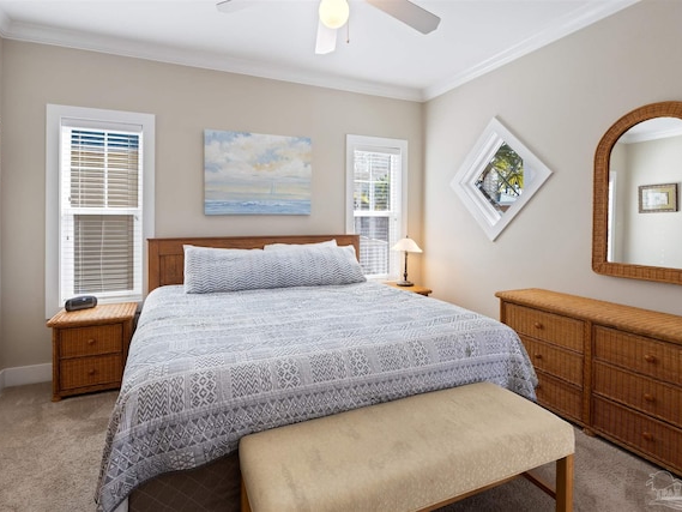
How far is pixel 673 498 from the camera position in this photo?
1.84m

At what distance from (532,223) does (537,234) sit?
98mm

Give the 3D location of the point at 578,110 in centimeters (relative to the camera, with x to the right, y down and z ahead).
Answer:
(163, -100, 281)

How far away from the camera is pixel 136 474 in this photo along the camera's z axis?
1.25 metres

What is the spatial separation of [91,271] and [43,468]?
5.25 ft

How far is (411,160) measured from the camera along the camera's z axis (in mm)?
4379

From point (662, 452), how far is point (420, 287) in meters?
2.46

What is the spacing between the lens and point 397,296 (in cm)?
270

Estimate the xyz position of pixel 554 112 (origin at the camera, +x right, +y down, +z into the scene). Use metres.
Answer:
(1.56, -1.06, 2.99)

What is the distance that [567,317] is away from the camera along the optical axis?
8.07ft

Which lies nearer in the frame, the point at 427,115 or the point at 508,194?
the point at 508,194

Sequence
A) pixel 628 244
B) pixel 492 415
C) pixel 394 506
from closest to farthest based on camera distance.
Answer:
pixel 394 506 → pixel 492 415 → pixel 628 244

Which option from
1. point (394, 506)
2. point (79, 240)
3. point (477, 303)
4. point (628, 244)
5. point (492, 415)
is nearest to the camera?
point (394, 506)

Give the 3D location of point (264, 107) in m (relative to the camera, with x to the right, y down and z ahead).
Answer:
(-0.70, -1.36, 3.65)

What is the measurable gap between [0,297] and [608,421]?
408 centimetres

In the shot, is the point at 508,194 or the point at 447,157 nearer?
the point at 508,194

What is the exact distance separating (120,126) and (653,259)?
383 centimetres

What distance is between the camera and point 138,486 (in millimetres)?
1279

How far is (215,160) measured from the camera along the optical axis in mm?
3452

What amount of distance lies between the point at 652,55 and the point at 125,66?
3642 mm

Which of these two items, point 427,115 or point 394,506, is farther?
point 427,115

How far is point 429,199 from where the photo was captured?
4.35m

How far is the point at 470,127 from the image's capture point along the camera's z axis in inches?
148
